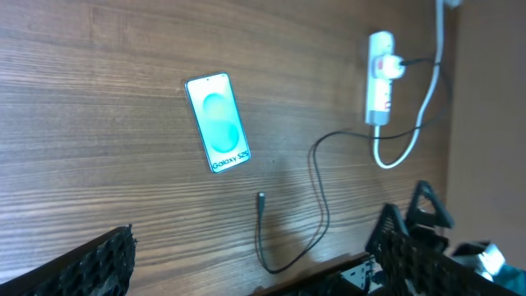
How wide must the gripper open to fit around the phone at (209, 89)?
0.069 m
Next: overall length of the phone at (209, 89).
close to 0.143 m
